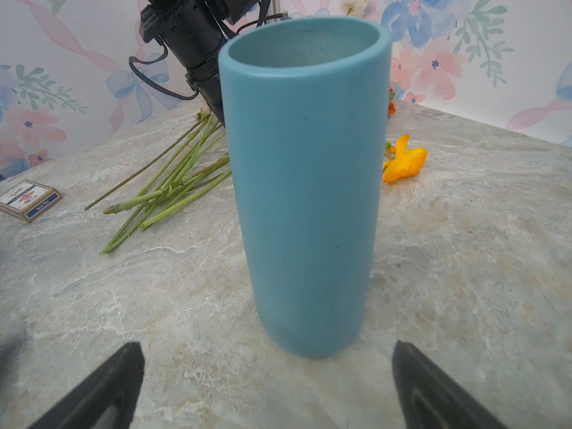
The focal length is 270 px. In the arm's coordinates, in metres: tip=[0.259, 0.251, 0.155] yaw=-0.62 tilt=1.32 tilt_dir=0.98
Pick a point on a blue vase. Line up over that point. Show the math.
Blue vase: at (305, 71)
Going straight down, the gripper lands: below the picture
Offset right in the picture ~ 0.021 m
Offset up in the picture ~ 0.055 m
Picture right, in the arm's axes = (cos(yaw), sin(yaw)) = (cos(-0.62), sin(-0.62)) = (0.814, -0.581)
Picture up, in the arm's axes = (-sin(yaw), cos(yaw)) = (0.581, 0.814)
Move = offset right * picture right + offset up * picture up = 0.021 * (0.814, -0.581) + 0.055 * (0.581, 0.814) = (0.049, 0.033) m
Target = tip + move = (0.259, 0.251) + (0.049, 0.033) = (0.308, 0.284) m
Distance to move = sqrt(0.049**2 + 0.033**2) = 0.059 m
Lined up before moving (within 0.02 m)? 0.059 >= 0.02, so no
